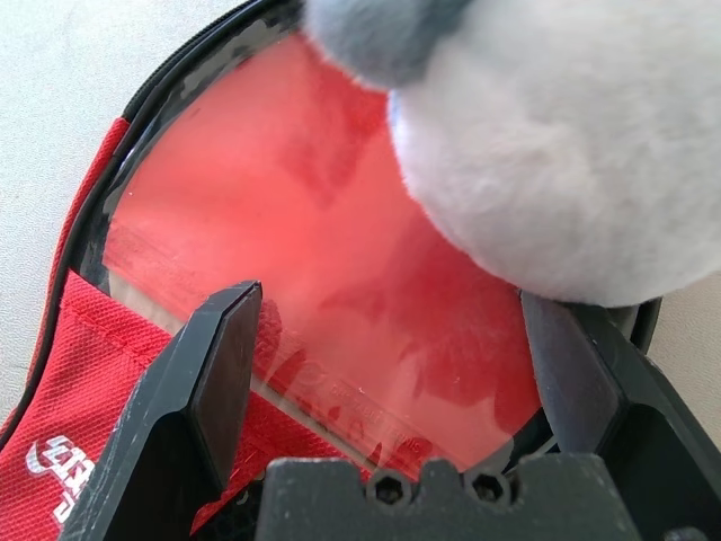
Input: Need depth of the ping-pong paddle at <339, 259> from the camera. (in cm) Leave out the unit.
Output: 13.2
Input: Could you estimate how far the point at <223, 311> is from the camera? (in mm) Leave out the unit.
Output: 94
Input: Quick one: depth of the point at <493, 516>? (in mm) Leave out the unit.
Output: 54
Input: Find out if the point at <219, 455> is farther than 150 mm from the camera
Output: Nope.
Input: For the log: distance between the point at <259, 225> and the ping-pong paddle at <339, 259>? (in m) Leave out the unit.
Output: 0.027
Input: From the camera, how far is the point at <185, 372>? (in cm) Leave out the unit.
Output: 7.8
